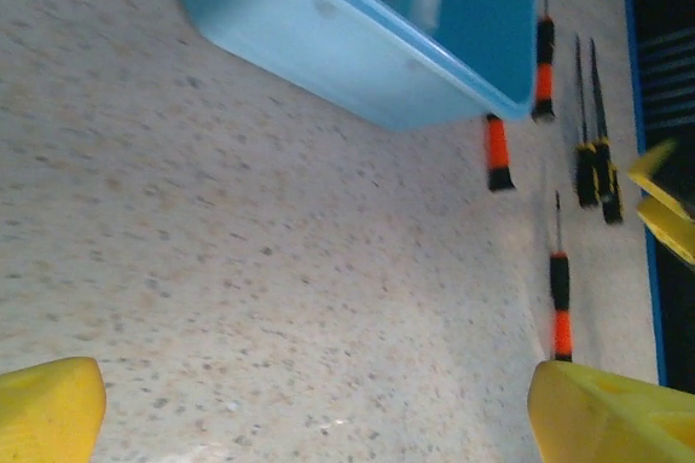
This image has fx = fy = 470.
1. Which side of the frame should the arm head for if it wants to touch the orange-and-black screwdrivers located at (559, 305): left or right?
Right
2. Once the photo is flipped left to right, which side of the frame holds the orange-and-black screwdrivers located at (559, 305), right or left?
Left
